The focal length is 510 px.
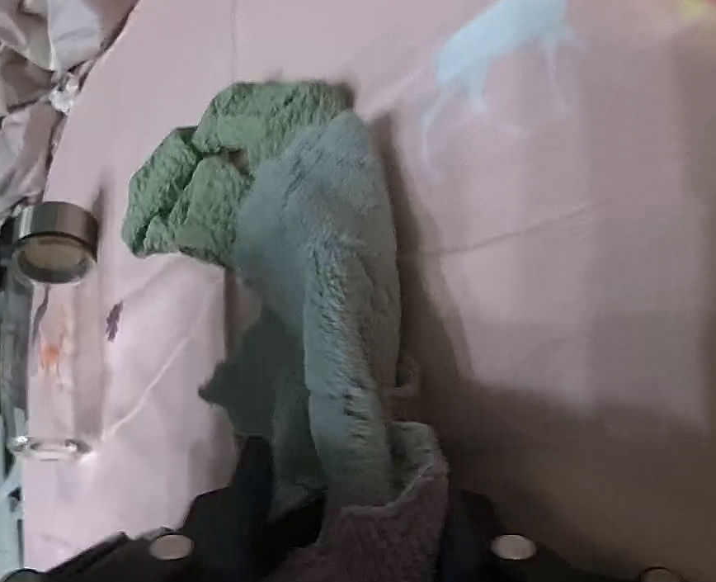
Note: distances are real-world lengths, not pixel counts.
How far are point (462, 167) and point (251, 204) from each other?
2.35 inches

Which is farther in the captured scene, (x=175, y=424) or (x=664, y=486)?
(x=175, y=424)

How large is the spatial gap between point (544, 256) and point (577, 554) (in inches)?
2.54

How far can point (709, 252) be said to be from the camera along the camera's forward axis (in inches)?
3.26

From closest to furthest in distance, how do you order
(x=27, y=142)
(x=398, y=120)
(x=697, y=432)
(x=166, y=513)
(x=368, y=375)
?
(x=697, y=432) → (x=368, y=375) → (x=398, y=120) → (x=166, y=513) → (x=27, y=142)

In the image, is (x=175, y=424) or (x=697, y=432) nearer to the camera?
(x=697, y=432)

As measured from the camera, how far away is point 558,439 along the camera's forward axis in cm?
9.7

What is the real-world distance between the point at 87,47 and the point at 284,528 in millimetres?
532

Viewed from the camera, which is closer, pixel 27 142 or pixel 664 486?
pixel 664 486

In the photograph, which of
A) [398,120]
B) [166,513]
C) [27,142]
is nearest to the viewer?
[398,120]

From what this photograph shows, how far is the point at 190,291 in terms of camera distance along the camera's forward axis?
213 millimetres

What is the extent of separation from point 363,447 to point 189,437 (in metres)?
0.120

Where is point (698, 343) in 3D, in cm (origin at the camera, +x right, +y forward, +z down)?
(6.5, 8.1, 0.9)

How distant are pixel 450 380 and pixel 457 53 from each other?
94 mm

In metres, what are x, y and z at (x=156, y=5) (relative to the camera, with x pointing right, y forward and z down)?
(-0.174, 0.375, -0.256)

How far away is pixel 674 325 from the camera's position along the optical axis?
0.085 m

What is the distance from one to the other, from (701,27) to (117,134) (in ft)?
1.205

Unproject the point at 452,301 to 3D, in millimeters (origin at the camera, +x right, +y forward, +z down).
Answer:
(23, 122, 2)

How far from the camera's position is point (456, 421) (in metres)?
0.114

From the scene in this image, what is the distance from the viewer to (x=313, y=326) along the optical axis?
11.1cm

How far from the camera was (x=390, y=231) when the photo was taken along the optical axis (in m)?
0.126

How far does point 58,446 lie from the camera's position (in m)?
0.255

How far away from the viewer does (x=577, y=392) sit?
96 mm
